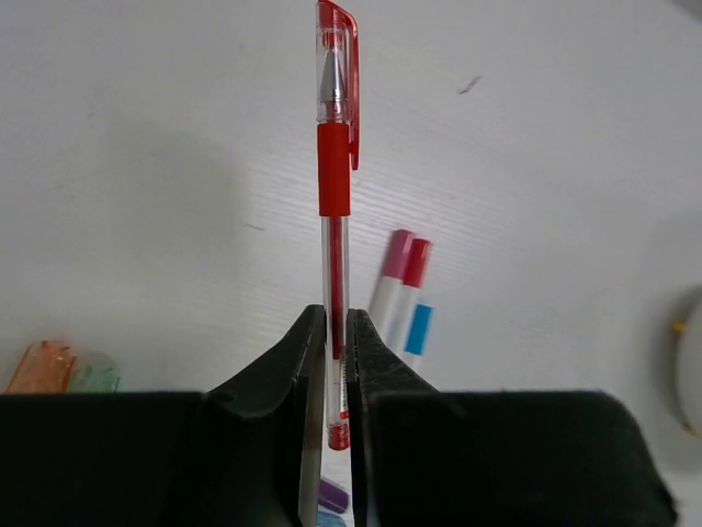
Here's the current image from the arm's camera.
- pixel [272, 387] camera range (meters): 0.08
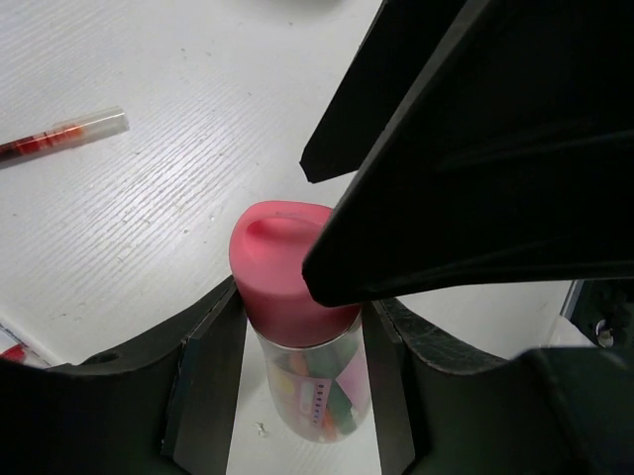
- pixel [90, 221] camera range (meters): 0.25
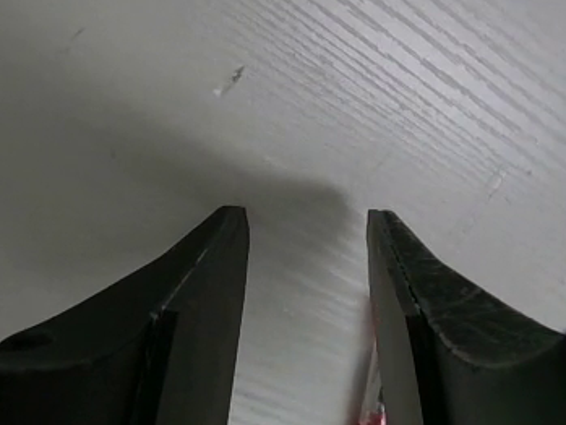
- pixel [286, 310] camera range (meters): 0.16
